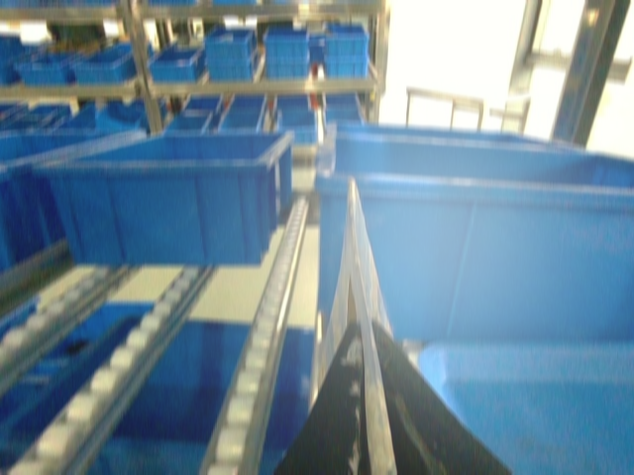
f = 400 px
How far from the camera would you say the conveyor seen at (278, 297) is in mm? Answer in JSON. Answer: {"result_mm": 600}
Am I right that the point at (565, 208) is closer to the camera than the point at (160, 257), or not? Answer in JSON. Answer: {"result": true}
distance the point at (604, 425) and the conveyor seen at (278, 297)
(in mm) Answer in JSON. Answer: {"result_mm": 411}
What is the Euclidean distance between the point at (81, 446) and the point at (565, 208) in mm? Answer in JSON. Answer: {"result_mm": 478}
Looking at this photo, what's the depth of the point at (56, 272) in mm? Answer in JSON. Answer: {"result_mm": 656}
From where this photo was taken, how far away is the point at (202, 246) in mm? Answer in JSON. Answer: {"result_mm": 642}
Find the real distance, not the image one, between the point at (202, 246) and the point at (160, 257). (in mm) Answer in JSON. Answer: {"result_mm": 74}
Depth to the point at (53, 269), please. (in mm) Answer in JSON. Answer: {"result_mm": 653}
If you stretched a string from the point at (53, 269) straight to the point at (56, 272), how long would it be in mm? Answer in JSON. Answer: {"result_mm": 7}
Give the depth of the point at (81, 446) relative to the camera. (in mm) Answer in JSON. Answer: {"result_mm": 348}
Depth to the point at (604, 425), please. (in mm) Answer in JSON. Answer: {"result_mm": 338}
